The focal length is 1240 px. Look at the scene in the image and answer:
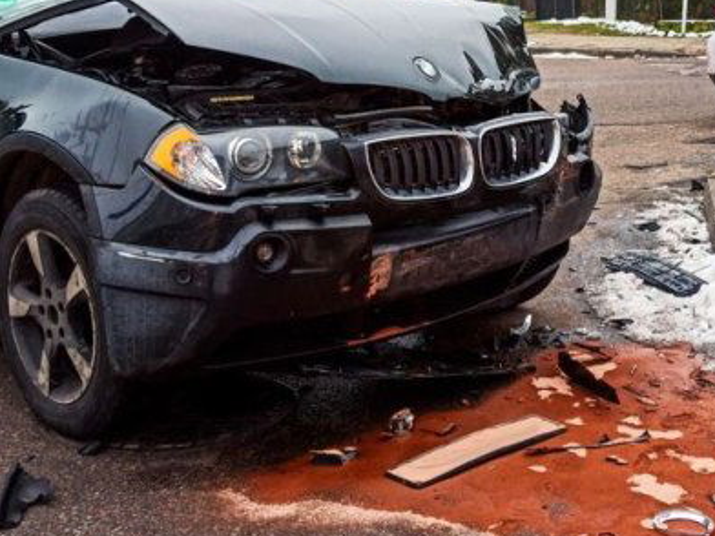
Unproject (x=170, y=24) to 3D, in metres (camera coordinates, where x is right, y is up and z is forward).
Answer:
(-0.55, 0.72, 3.67)

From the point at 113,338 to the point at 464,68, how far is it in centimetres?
142

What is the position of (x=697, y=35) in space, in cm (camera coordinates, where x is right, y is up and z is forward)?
(601, 411, 2144)

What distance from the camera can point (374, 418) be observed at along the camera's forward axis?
3.99 m

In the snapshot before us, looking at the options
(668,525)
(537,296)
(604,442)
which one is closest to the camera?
(668,525)

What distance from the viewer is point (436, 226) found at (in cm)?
371

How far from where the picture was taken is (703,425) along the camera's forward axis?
3.81 meters

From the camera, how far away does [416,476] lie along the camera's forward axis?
3.49 meters

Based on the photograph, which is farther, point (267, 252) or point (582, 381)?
point (582, 381)

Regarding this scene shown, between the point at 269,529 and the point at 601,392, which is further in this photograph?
the point at 601,392

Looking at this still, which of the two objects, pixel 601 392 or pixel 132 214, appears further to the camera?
pixel 601 392

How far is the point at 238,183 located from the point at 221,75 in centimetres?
43

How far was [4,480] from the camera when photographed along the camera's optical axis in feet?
12.0

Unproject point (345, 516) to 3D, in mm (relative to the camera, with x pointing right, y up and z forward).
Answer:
(-29, -655, 3323)

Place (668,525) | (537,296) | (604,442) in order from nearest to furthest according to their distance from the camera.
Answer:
(668,525) < (604,442) < (537,296)

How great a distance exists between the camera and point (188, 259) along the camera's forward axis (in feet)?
11.1

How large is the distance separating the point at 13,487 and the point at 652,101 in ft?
32.9

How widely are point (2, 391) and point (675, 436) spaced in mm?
2311

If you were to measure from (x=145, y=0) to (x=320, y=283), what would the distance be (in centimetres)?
110

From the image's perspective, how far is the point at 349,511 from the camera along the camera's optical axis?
132 inches

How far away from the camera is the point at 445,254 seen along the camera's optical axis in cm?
371

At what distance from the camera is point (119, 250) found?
3497 millimetres

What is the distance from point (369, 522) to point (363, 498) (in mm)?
145
